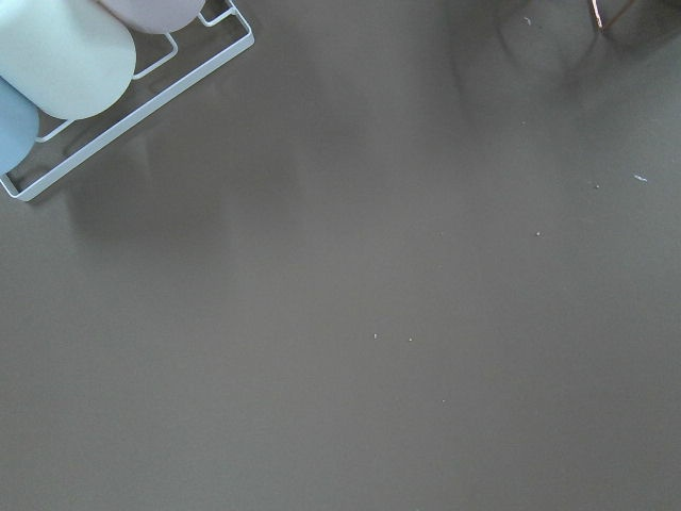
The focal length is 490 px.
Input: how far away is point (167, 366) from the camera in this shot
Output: 37.8 cm
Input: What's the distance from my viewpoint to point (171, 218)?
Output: 39.1 cm
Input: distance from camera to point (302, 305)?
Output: 38.3 cm
